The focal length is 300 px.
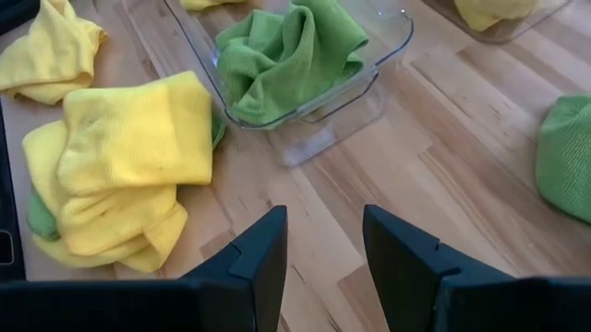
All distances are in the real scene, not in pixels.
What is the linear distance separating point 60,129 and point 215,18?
0.256 meters

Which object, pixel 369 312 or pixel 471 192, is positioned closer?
pixel 369 312

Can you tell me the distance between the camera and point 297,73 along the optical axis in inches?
11.83

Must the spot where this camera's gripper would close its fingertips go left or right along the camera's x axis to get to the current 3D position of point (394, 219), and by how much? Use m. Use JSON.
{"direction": "right", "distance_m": 0.019}

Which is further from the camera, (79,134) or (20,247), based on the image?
(20,247)

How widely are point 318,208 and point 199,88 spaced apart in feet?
0.630

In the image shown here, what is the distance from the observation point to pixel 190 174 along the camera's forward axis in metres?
0.306

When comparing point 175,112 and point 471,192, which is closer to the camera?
point 471,192

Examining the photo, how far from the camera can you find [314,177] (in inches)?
12.44

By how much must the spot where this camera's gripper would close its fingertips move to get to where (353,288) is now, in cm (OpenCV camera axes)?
(3.6, 9.0, 15.7)

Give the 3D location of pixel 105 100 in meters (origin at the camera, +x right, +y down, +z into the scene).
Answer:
(-0.205, -0.070, 0.313)

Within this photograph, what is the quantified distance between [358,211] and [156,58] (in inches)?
14.20

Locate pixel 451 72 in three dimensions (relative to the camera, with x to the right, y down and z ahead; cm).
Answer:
(17.1, -10.7, 33.8)

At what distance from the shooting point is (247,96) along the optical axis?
0.295 metres

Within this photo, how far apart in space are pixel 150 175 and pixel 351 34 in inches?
9.59

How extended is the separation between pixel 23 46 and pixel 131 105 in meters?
0.286

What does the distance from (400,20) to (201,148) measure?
11.57 inches

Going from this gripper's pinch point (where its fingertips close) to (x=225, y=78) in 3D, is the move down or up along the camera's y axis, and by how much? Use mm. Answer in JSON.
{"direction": "up", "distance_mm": 107}

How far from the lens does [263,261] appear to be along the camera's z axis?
6.6 centimetres

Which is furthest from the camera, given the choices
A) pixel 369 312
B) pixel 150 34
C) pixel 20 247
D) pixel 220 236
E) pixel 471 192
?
pixel 150 34

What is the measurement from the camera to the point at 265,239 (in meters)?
0.076

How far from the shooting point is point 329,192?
307mm

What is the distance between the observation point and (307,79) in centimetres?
31.9

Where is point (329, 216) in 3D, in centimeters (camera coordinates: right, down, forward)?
(2.8, 4.9, 29.6)

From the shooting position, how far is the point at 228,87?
30.1 centimetres

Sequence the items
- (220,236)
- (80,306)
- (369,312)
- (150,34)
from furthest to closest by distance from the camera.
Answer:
(150,34) > (220,236) > (369,312) > (80,306)

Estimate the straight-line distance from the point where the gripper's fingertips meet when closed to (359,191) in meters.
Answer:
0.198
